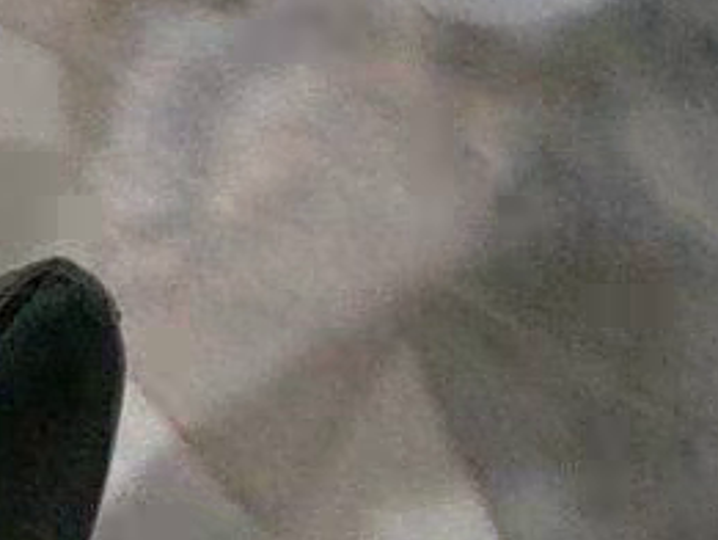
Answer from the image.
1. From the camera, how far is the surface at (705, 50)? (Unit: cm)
I'd estimate 76.5 centimeters.
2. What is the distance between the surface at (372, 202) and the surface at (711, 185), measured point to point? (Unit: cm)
Straight line: 22.1 centimeters.
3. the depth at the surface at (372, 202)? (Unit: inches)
Estimated at 29.3 inches.
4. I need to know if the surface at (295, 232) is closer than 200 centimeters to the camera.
Yes
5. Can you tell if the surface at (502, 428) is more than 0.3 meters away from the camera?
Yes
